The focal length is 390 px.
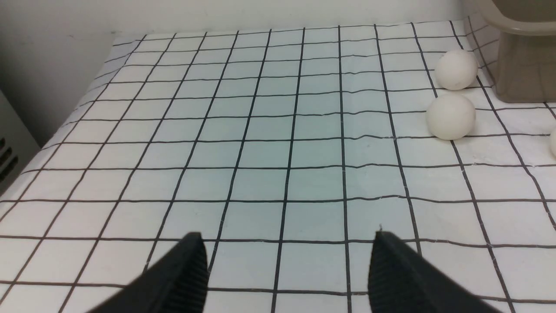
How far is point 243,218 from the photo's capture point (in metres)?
0.30

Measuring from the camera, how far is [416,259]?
0.319 ft

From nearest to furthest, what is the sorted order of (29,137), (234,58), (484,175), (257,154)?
(484,175) < (257,154) < (234,58) < (29,137)

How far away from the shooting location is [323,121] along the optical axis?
384 mm

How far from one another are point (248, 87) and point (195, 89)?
61 mm

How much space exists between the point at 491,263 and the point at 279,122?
8.60 inches

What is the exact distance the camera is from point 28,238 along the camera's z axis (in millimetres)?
307

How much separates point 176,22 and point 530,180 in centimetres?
47.7

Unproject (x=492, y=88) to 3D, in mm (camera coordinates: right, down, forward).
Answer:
(212, -73, 393)

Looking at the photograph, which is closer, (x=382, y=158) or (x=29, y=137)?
(x=382, y=158)

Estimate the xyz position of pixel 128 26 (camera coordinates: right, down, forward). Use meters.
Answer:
(-0.219, -0.196, 0.573)

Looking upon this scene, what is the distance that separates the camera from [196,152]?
367 millimetres

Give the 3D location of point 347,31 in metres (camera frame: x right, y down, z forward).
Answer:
(0.090, -0.174, 0.522)

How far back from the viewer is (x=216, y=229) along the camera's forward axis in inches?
11.71

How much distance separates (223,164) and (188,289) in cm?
25.5

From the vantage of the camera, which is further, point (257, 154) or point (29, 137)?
point (29, 137)

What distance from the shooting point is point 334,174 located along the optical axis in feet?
1.07

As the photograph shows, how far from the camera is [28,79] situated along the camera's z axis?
2.161ft

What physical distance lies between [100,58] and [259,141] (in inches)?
15.21

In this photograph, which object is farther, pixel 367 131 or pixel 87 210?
pixel 367 131

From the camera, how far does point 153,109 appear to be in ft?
1.41

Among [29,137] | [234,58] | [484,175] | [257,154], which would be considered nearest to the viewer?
[484,175]

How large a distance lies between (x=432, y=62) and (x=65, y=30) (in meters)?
0.52
